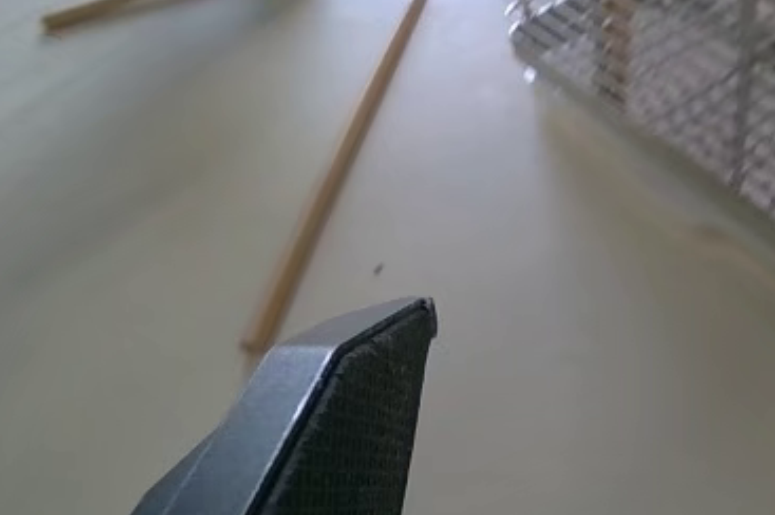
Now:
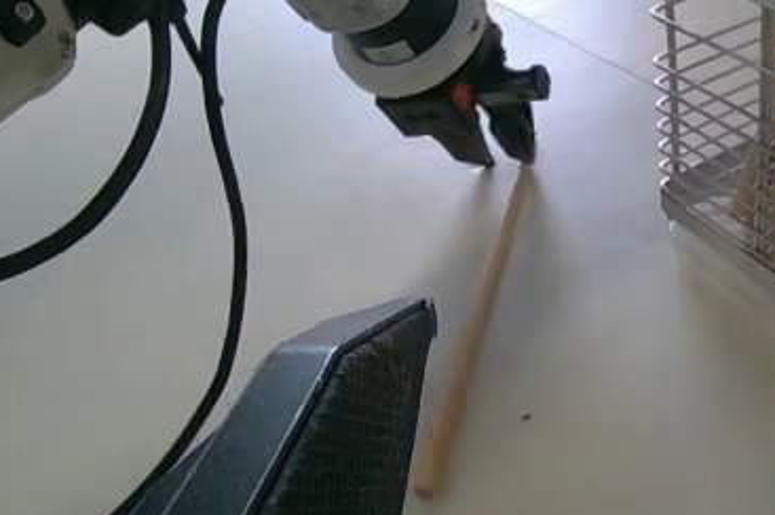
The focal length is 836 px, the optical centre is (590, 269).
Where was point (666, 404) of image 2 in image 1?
[511, 248]
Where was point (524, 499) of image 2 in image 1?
hidden
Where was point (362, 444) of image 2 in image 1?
on the gripper
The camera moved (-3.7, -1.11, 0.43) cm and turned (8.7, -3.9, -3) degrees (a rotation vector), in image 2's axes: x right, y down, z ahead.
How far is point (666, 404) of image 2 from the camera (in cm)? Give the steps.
Match in image 1: (511, 248)
Lens distortion: small
Without the rotation = (511, 248) rotated by (-8.7, 3.9, 3) degrees = (566, 373)
Parallax in x = 566 − 666 = -100 px
Pixels from centre = 566 − 590 = -24 px
Depth = (focal length × move right − pixels from centre × move ahead) / parallax = (836 × (-3.7) − (-24) × 0.43) / (-100) = (-3093.2 − (-10.32)) / (-100) = -3082.88 / (-100) = 30.8 cm
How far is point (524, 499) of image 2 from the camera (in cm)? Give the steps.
Match in image 1: hidden, so can't triangulate
Depth ≈ 28.4 cm
